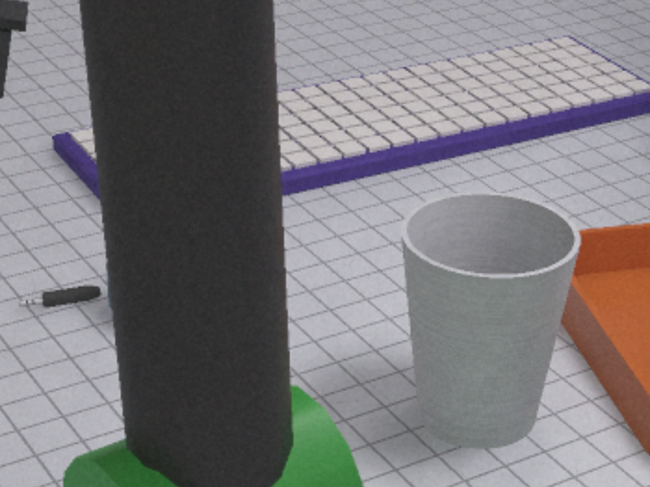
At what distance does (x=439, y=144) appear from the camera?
1112mm

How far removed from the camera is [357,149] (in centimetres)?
109.3

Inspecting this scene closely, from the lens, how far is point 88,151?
108.3 centimetres

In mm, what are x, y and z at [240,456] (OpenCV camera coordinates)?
(-24, 61, 460)

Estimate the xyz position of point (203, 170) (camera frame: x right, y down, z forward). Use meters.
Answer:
(-0.031, -0.019, 0.420)

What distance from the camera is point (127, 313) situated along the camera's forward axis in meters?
0.445

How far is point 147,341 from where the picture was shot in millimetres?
445

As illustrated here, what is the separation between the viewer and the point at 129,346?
45.1 centimetres

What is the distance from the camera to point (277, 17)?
1.352 meters

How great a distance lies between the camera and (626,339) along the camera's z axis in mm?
911

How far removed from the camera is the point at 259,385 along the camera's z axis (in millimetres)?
454
